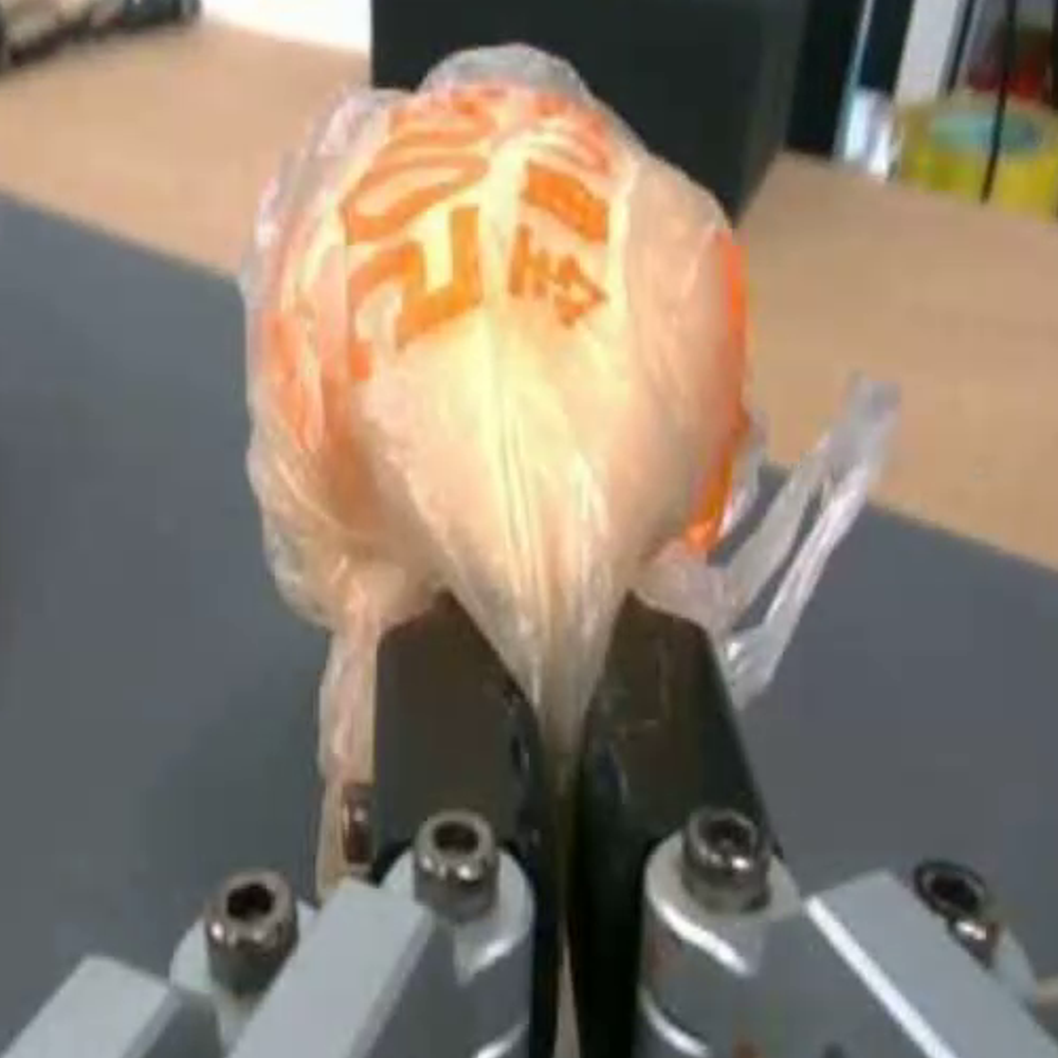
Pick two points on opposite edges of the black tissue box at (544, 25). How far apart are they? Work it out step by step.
Physical span ≈ 21.4 cm
Edge pixels: (371, 1), (798, 62)
Span in pixels = √((798 − 371)² + (62 − 1)²) = 431 px
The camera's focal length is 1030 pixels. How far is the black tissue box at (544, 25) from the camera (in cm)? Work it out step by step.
Distance from the camera = focal length × physical span / span in pixels = 1030 × 21.4 / 431 = 51.1 cm
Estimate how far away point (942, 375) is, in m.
0.389
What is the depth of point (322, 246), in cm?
12.5
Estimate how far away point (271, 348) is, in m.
0.131
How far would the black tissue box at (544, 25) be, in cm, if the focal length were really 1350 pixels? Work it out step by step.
Distance from the camera = focal length × physical span / span in pixels = 1350 × 21.4 / 431 = 67.0 cm
